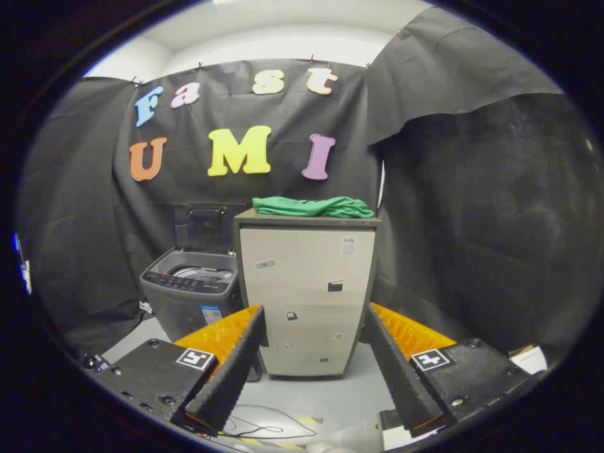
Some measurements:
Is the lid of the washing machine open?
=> Yes, the lid of the washing machine is raised.
Let me know the depth of the clothes @ (313, 206). Reply in plain English.
=> Its depth is about 0.560 m.
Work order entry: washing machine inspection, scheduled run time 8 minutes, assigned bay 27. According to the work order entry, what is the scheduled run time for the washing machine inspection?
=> The scheduled run time is 8 minutes.
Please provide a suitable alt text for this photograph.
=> A wide-angle view from a gripper shows a cabinet and an open washing machine before dark curtains bearing colourful letters.
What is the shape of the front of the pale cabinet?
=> Approximately rectangular.
How distant is the clothes @ (313, 206) from the beige cabinet @ (307, 296)? Reply in plain English.
=> Roughly 0.290 m.
